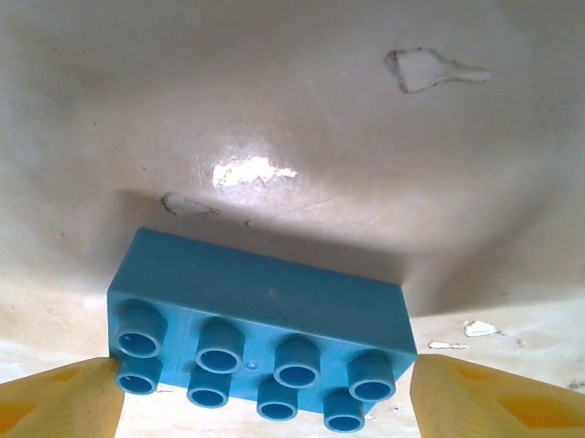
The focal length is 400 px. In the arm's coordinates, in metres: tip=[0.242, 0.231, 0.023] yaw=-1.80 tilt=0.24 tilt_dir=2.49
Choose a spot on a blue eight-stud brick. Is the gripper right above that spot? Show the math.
Blue eight-stud brick: pixel (259, 326)
Spot straight below the gripper: (267, 373)
Offset right in the picture ≈ -0.002 m
Offset up in the picture ≈ 0.021 m
Picture right, in the arm's axes = (cos(yaw), sin(yaw)) = (cos(-1.80), sin(-1.80)) = (-0.227, -0.974)
Picture up, in the arm's axes = (-sin(yaw), cos(yaw)) = (0.974, -0.227)
Move = offset right × picture right + offset up × picture up = -0.002 × (-0.227, -0.974) + 0.021 × (0.974, -0.227) = (0.021, -0.003) m
Goal = tip + move = (0.242, 0.231) + (0.021, -0.003) = (0.263, 0.228) m
Length of the move = √(0.021² + (-0.003)²) = 0.021 m
Lined up (within 0.02 m)? 0.021 ≥ 0.02, so no
